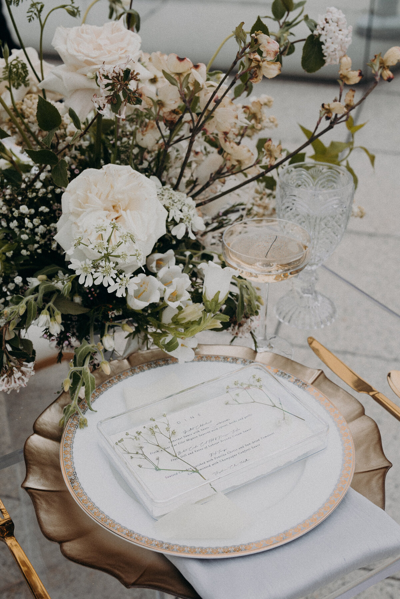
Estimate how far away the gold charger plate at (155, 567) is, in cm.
47.9
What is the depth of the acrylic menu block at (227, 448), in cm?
50.3
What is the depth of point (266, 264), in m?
0.699
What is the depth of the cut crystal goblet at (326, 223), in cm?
85.7
